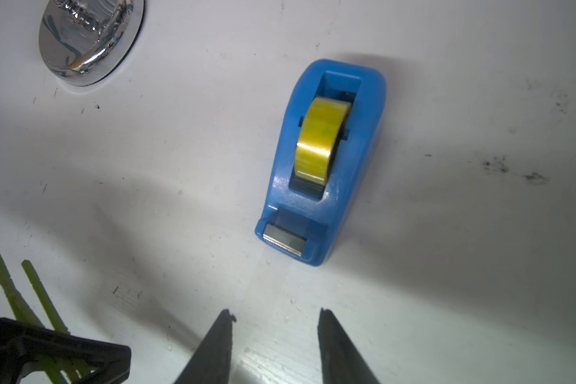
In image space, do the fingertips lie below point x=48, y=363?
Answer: no
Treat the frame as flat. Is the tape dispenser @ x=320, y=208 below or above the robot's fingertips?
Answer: above
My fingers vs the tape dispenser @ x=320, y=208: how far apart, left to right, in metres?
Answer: right 0.03m
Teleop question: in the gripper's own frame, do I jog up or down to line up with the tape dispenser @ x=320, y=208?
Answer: up
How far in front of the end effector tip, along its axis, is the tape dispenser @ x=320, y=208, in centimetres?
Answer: approx. 6cm
